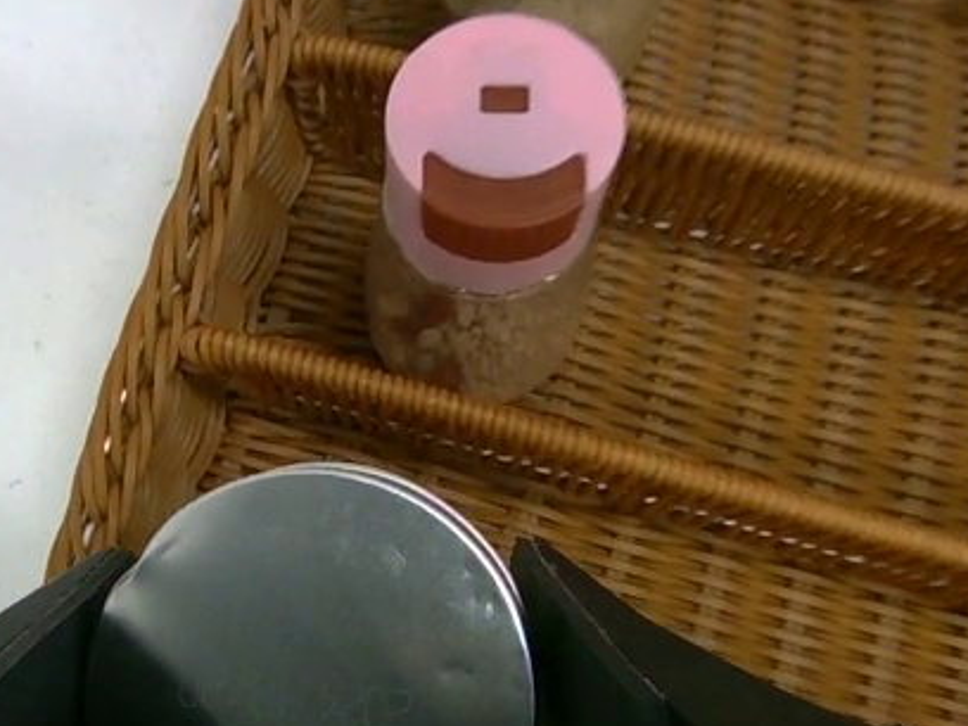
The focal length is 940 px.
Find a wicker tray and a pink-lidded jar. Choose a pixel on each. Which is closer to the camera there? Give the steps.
Wicker tray: at (817, 437), depth ≈ 26.9 cm
Pink-lidded jar: at (506, 110), depth ≈ 18.0 cm
Depths: 18.0 < 26.9
Answer: pink-lidded jar
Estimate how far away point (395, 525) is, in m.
0.110
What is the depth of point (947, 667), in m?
0.254
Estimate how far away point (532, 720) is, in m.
0.106
